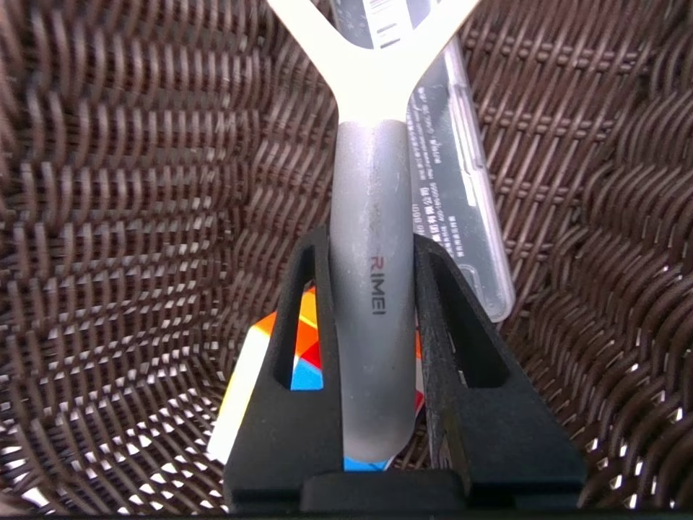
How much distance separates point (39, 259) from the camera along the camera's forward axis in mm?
155

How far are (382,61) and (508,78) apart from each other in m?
0.042

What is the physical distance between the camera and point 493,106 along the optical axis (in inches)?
6.28

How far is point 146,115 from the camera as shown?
15.9cm

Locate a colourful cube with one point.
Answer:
(237, 402)

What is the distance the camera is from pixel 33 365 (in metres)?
0.169

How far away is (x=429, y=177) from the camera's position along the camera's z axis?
0.149 m

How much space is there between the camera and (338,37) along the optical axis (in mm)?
151

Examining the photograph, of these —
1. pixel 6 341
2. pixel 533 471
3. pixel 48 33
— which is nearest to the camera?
pixel 533 471

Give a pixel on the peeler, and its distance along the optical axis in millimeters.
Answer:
[373,289], 151 millimeters

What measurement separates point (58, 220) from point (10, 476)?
0.097 metres

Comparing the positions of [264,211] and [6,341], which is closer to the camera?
[6,341]

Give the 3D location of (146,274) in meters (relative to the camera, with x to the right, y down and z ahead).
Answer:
(-0.083, 0.006, 0.191)

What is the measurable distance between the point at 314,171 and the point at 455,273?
0.076m

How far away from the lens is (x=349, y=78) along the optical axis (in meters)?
0.153

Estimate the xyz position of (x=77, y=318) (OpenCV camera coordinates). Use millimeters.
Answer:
(-104, 23, 176)

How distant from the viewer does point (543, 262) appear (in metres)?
0.165

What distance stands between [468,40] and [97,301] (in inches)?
6.58

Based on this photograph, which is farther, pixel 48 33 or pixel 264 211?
pixel 264 211
